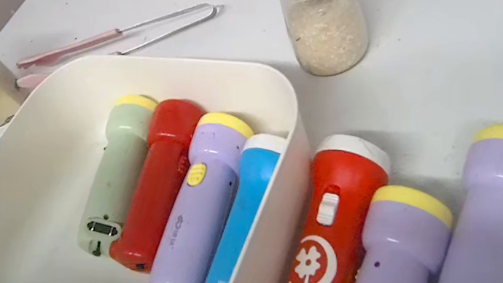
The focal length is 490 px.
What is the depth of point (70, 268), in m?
0.39
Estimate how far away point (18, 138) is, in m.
0.41
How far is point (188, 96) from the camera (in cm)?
39.4
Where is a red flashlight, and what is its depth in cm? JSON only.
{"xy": [178, 115], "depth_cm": 38.3}
